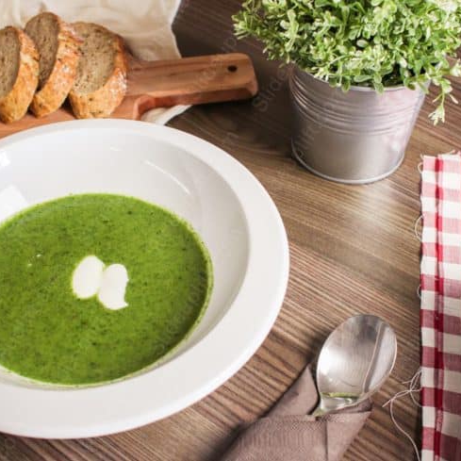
<question>Teleop here, how wide is the metal spoon so I can set the jaws?</question>
<answer>~1.9 inches</answer>
<question>What does the sliced bread at (53, 60) measure lengthwise?</question>
<answer>~3.4 inches</answer>
<question>the wooden cutting board vs the metal spoon, which is further away</question>
<answer>The wooden cutting board</answer>
<question>Estimate, in the real 3D scene, the distance from the sliced bread at (53, 60) to the galvanized metal pot at (351, 128).</question>
<answer>~10.8 inches</answer>
